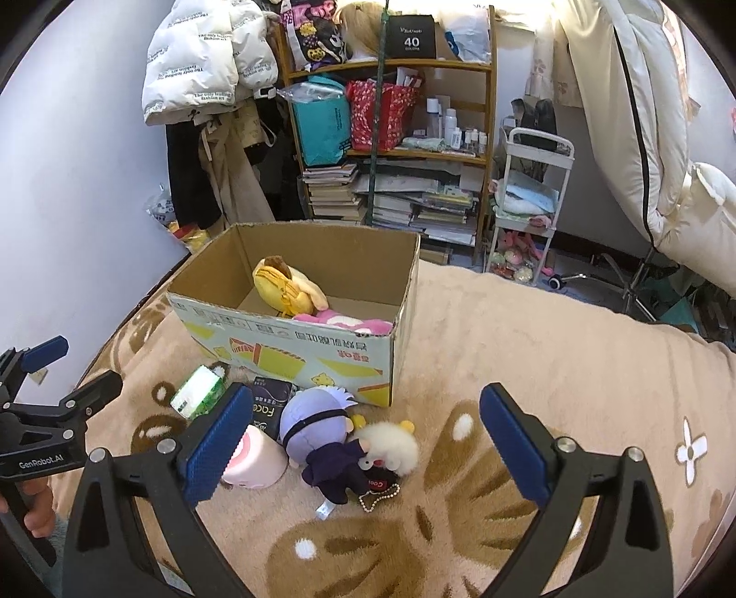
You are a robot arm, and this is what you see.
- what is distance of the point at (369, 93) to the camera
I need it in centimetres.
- 71.2 centimeters
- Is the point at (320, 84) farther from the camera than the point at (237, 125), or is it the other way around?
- the point at (237, 125)
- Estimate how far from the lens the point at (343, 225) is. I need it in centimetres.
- 30.5 centimeters
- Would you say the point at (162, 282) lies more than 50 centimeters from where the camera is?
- yes
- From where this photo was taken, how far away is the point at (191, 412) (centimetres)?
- 20.8 centimeters
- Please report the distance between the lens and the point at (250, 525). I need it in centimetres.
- 19.2 centimeters
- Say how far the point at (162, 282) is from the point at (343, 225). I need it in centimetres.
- 122.6 centimeters
